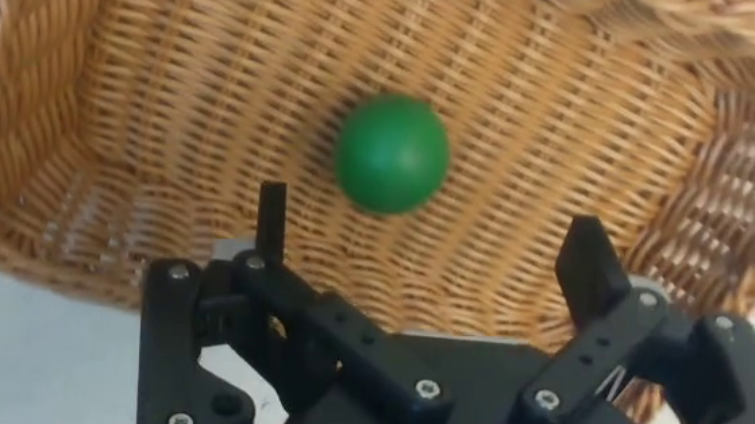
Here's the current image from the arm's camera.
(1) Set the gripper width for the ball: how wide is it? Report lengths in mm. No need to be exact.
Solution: 43 millimetres
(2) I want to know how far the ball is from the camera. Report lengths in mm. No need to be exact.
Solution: 295 millimetres
